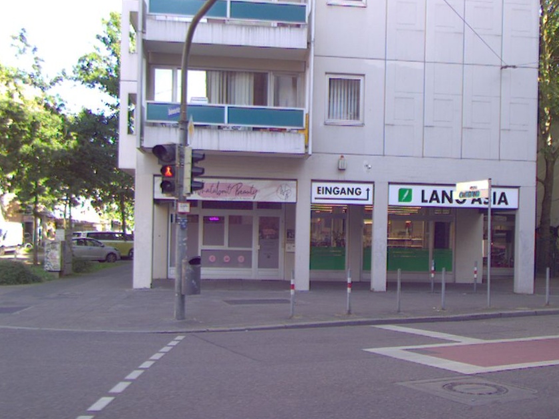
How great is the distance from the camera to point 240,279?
913 inches

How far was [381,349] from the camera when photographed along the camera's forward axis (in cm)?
929

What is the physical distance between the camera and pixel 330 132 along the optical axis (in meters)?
19.5

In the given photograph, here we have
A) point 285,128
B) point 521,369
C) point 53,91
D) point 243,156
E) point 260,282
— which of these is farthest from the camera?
point 53,91

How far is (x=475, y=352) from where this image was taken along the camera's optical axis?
8872mm

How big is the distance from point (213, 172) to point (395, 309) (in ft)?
24.4

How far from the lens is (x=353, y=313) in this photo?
43.9 ft

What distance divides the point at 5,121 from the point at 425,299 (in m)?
19.0

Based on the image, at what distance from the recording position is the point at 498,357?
8.49 meters

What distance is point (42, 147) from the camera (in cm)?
2654

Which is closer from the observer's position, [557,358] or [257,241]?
[557,358]

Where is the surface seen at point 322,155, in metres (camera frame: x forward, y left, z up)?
(19.46, -1.28, 1.52)

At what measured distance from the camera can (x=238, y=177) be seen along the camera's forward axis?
19284 mm

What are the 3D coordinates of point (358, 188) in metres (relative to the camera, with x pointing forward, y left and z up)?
(19.51, -2.36, 0.60)

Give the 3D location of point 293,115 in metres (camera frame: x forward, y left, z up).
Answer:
(18.10, -0.41, 2.45)

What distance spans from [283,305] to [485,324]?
175 inches

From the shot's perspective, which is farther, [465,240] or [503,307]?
[465,240]

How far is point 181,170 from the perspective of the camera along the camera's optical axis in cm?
1248

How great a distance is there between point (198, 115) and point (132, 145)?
2417mm

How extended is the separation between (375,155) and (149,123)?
21.8ft

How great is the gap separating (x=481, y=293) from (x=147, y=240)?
9667mm

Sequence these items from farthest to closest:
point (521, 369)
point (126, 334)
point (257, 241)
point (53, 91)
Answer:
point (53, 91)
point (257, 241)
point (126, 334)
point (521, 369)

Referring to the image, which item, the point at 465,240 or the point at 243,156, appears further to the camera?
the point at 465,240
